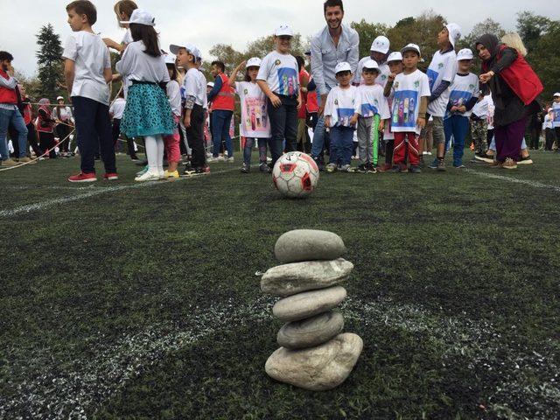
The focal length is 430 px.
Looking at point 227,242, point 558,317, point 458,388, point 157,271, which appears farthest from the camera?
point 227,242

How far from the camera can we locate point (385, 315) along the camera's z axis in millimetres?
1649

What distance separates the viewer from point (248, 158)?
22.1 feet

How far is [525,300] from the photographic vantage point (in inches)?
68.0

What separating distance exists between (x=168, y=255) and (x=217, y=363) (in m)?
1.15

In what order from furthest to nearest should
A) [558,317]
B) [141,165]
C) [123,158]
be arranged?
[123,158], [141,165], [558,317]

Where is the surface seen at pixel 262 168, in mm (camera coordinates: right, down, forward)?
(-268, -653, 6805)

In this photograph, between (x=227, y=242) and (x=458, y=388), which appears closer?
(x=458, y=388)

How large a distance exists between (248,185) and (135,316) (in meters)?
3.55

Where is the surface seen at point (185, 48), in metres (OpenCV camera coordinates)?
(-1.52, -2.58, 6.91)

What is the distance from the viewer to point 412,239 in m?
2.62

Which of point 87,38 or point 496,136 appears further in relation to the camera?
point 496,136

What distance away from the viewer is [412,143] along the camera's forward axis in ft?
21.3

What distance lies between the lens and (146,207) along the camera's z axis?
12.3 ft

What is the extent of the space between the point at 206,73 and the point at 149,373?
170ft

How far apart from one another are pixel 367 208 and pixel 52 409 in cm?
284

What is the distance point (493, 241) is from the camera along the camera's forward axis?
254 cm

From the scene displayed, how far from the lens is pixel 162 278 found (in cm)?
204

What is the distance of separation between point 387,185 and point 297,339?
3.91m

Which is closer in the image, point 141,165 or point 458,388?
point 458,388

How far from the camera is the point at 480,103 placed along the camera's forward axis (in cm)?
1008

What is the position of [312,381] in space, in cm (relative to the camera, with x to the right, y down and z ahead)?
(9, 49, 123)

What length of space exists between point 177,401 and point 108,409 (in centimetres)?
18
